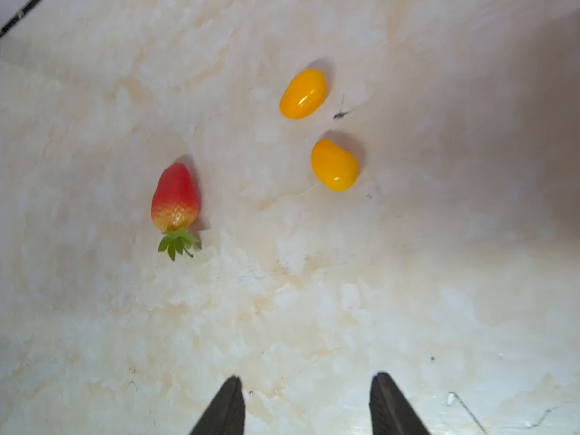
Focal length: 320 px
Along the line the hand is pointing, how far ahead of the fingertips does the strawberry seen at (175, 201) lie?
6.9 inches
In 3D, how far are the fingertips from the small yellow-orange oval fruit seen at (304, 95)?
7.1 inches
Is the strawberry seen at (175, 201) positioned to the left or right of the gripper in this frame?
Left
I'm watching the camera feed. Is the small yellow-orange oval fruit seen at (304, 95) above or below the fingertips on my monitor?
Above
